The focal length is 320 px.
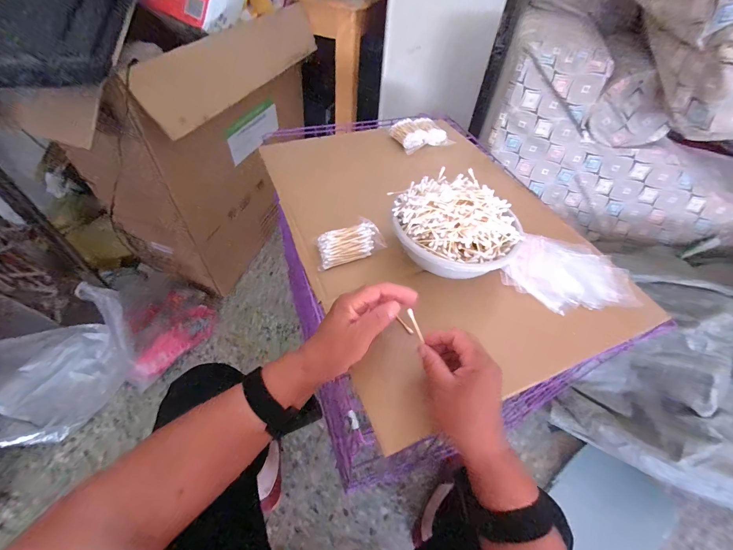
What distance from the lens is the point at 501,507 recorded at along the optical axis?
265mm

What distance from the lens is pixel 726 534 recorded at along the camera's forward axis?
0.818m

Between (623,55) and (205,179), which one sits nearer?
(623,55)

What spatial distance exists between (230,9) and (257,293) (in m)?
0.788

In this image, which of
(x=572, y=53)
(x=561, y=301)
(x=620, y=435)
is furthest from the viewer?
(x=620, y=435)

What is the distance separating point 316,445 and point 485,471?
68.4 cm

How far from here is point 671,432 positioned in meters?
0.706

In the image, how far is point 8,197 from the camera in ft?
2.325

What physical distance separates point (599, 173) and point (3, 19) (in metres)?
1.198

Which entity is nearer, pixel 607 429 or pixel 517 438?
pixel 607 429

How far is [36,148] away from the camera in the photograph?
2.465 feet

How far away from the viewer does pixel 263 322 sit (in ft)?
3.545

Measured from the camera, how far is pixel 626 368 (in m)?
0.771

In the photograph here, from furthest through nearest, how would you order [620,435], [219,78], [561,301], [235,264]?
[235,264] → [219,78] → [620,435] → [561,301]

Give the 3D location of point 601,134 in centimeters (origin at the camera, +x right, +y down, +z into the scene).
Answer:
(53.8, -32.2, 72.6)

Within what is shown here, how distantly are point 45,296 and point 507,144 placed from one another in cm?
126.2

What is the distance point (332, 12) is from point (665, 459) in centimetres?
151.2

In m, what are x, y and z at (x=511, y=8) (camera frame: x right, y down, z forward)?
(0.403, -0.741, 0.879)

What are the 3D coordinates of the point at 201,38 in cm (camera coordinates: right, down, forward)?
(-39.3, -56.2, 75.0)

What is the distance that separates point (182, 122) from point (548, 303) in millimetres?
927

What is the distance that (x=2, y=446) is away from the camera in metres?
0.697

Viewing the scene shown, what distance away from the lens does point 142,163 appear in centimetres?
74.1

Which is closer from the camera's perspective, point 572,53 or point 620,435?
point 572,53
